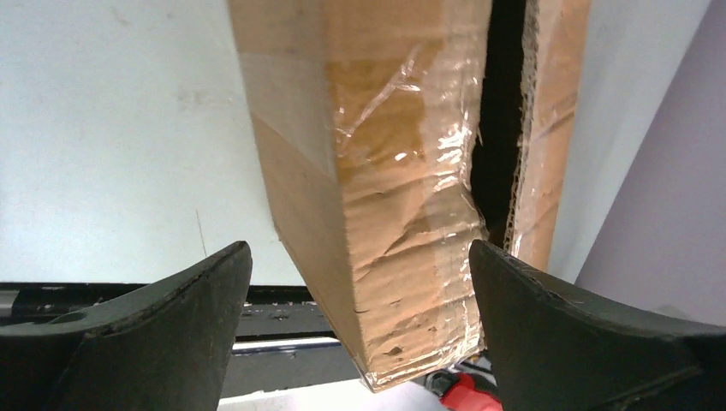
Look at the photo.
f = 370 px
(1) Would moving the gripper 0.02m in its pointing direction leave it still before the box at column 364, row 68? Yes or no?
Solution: yes
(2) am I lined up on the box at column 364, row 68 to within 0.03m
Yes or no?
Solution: no
